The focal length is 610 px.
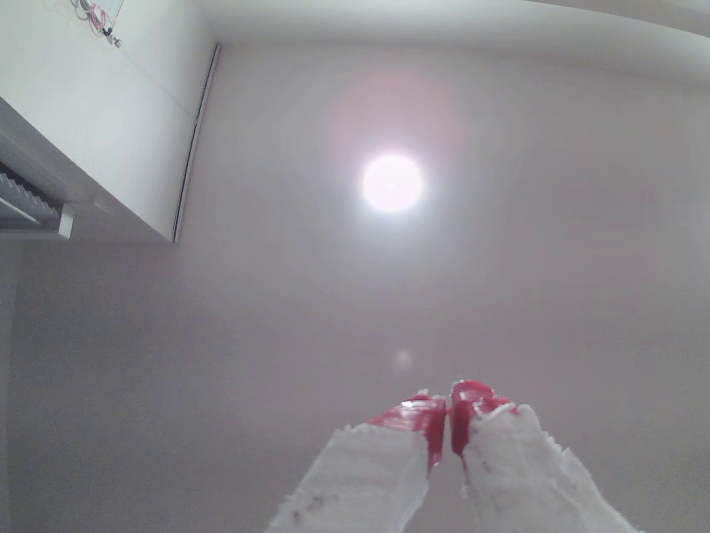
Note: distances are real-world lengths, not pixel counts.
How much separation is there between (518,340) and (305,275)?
24.0 cm

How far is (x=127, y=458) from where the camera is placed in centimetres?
63.3

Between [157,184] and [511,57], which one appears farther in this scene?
[511,57]

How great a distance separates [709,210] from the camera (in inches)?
25.49

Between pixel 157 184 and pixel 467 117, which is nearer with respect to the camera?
pixel 157 184

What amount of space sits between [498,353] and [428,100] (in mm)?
304

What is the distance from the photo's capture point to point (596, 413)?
1.994ft

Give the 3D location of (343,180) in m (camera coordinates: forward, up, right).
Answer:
(0.682, 0.097, -0.014)

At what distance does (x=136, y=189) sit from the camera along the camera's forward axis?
529mm

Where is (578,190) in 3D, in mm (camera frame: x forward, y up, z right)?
(662, 89, 256)

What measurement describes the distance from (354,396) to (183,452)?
0.207 metres

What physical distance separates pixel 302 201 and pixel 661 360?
17.69 inches

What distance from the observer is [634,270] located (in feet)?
2.094

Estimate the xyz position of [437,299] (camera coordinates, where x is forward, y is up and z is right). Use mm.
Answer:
(647, -35, 87)

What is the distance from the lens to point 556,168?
2.196 feet

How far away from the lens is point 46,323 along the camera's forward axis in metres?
0.673

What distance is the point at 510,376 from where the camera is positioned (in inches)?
24.58

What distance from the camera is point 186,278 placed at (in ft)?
2.203

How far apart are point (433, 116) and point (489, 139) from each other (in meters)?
0.072

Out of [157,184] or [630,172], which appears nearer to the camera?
[157,184]

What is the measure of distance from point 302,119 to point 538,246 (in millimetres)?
309
